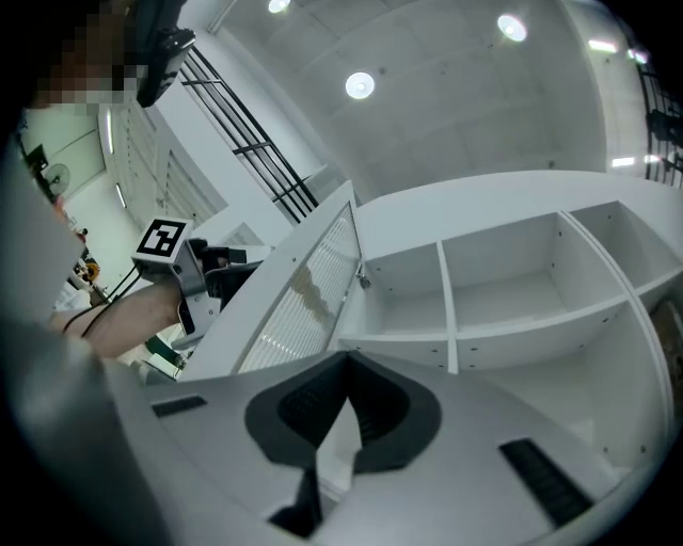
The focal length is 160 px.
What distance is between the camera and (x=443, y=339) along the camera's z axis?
26.5cm

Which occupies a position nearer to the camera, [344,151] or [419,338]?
[419,338]

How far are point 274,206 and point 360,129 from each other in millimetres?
3266

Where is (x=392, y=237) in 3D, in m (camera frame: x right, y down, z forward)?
(0.334, -0.257, 1.128)

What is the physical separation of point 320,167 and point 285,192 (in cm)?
164.2

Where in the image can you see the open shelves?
(503, 287)

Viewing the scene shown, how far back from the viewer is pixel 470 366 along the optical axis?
322mm

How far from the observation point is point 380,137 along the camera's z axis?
10.441 ft

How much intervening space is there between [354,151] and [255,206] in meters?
3.403

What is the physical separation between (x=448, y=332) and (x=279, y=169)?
2.644 metres

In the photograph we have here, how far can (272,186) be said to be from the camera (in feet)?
6.435

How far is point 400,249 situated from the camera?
1.816ft

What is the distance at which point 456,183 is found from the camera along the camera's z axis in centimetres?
122.3

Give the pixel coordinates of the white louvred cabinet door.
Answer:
(308, 287)

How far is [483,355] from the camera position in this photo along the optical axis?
266 millimetres

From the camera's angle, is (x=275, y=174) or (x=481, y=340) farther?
(x=275, y=174)

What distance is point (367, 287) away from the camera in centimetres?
58.5

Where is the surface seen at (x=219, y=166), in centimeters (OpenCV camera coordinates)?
(-126.3, -105.9, 119.3)

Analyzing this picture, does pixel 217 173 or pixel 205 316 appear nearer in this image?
pixel 205 316
